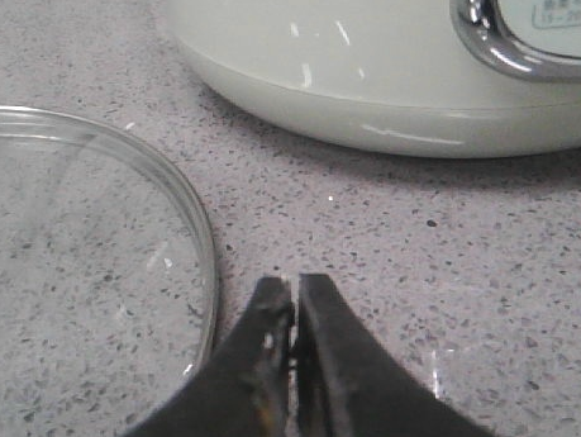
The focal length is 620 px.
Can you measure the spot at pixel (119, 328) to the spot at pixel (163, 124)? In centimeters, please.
~11.6cm

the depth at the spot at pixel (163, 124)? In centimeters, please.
~27.2cm

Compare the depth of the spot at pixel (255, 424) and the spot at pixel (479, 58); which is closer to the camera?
The spot at pixel (255, 424)

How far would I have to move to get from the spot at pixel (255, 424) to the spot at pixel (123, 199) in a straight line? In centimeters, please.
~17.6cm

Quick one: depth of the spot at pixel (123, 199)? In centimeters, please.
~23.1cm

